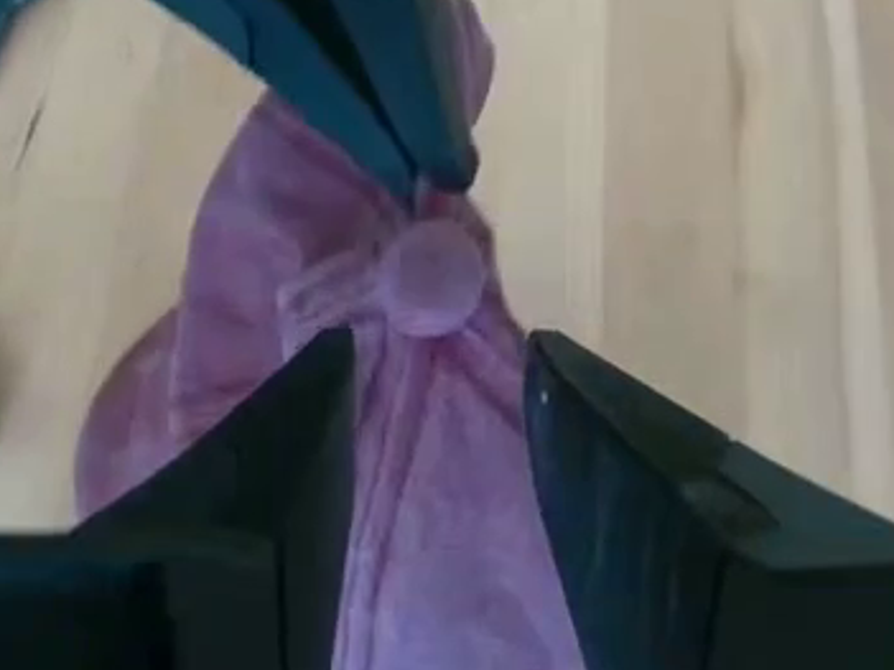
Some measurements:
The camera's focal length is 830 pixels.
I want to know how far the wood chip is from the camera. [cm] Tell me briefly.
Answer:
The camera can't see the wood chip from here.
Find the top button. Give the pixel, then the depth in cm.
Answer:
(431,276), 12.8 cm
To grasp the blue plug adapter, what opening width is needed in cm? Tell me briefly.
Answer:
I don't see the blue plug adapter anywhere in the frame.
